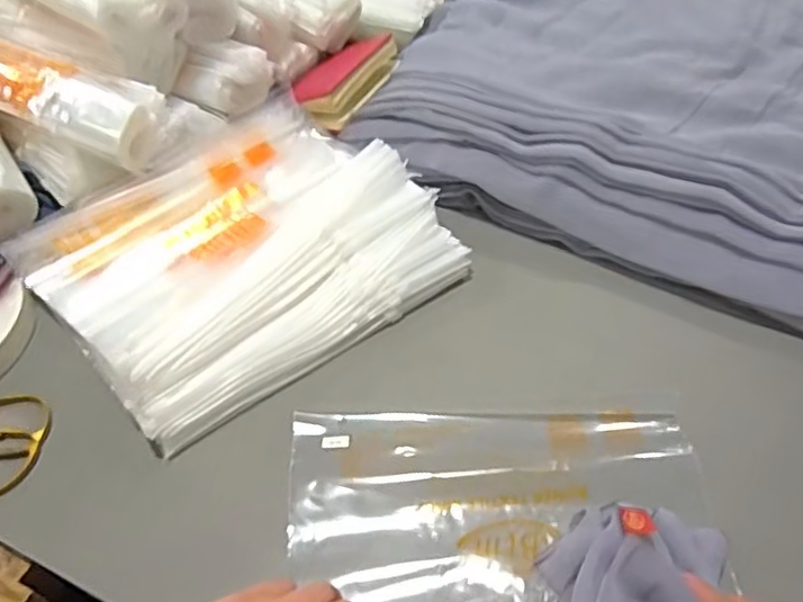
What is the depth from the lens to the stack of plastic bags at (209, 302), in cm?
60.6
